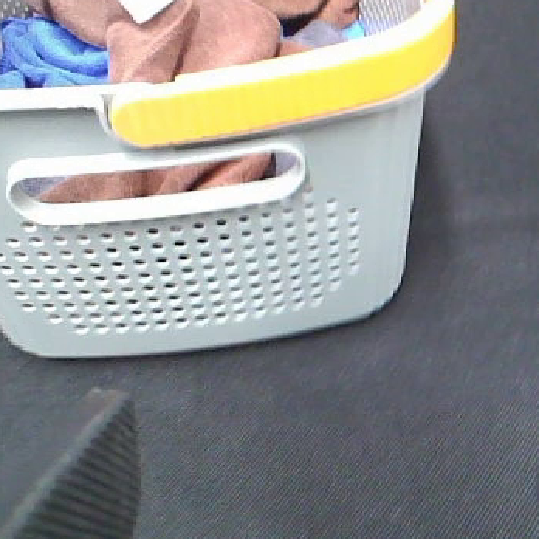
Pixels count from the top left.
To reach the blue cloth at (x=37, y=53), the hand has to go left.
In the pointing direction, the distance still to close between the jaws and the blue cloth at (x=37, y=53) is 15.5 inches.
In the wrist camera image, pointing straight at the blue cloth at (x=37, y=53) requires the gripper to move up.
